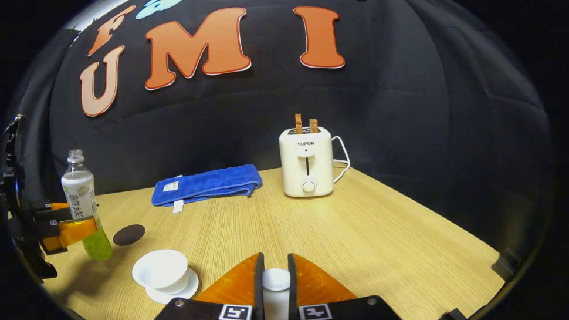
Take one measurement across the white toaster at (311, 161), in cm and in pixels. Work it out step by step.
Actual span ~ 12.5 cm
Opposite edges: (281, 163), (332, 160)
Span in the image = sqrt((332 - 281)**2 + (163 - 160)**2) = 51 px
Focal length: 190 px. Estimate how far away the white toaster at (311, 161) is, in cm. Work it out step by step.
Distance = focal length * actual span / span in the image = 190 * 12.5 / 51 = 46.6 cm
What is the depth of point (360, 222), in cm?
32.1
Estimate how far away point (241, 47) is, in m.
0.50
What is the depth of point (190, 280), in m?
0.20
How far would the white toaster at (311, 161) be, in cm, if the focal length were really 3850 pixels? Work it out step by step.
Distance = focal length * actual span / span in the image = 3850 * 12.5 / 51 = 943.6 cm
